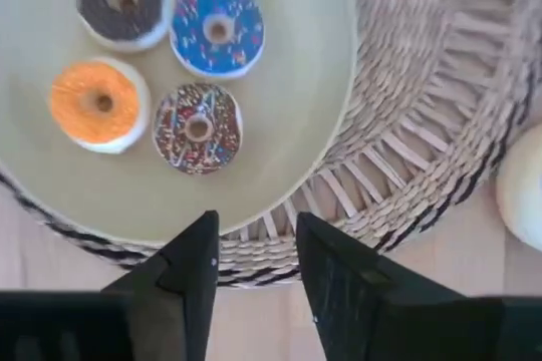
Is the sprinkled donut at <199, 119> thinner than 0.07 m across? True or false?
true

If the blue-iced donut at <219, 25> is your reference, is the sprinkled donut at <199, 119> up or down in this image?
down

